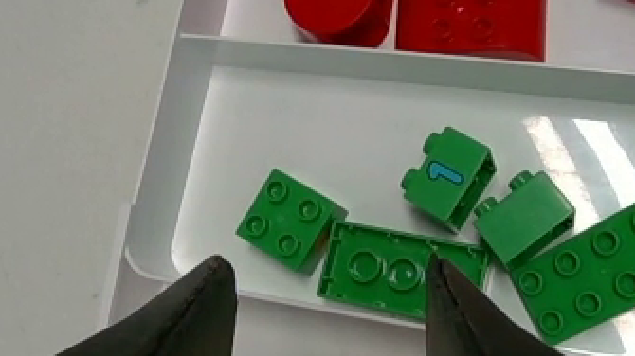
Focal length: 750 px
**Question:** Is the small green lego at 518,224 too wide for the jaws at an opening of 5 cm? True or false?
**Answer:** false

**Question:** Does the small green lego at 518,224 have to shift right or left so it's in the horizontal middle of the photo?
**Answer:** left

